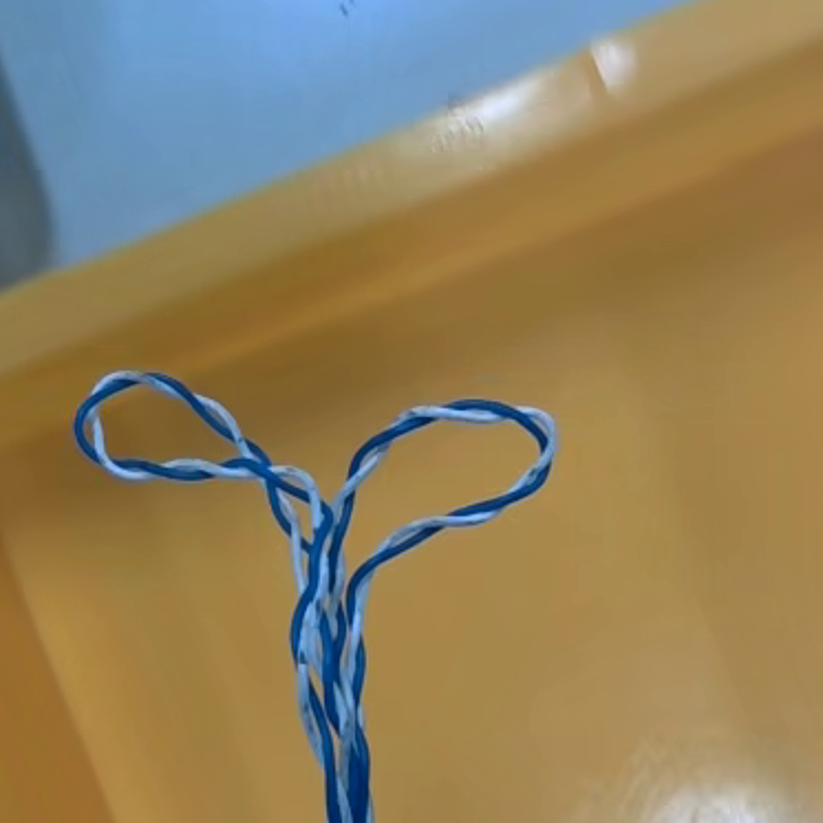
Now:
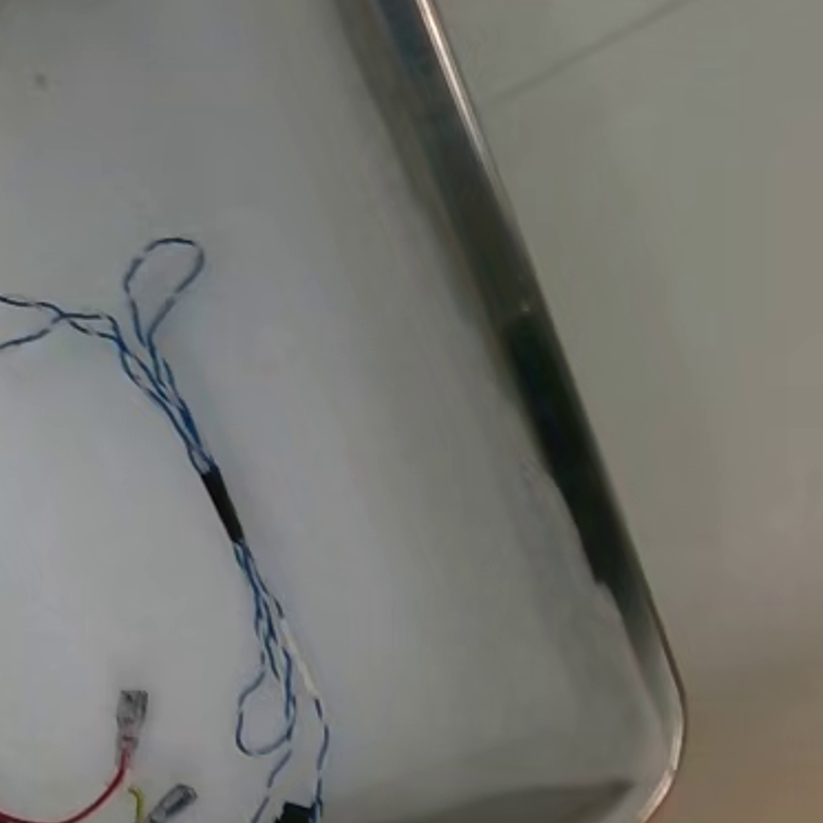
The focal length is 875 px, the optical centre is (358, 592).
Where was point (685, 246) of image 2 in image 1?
out of view
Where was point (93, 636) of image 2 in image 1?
out of view
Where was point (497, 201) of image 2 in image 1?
out of view
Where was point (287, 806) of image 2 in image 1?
out of view
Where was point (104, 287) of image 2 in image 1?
out of view
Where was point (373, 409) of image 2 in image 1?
out of view
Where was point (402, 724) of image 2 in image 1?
out of view
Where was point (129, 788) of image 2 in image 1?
out of view
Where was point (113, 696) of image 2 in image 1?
out of view
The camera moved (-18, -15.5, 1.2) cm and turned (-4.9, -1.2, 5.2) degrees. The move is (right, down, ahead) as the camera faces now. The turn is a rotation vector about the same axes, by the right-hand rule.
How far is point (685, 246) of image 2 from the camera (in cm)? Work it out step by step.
In image 1: out of view, so can't triangulate
Estimated depth ≈ 20.5 cm
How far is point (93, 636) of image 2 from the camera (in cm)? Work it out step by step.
In image 1: out of view, so can't triangulate
Estimated depth ≈ 24.2 cm
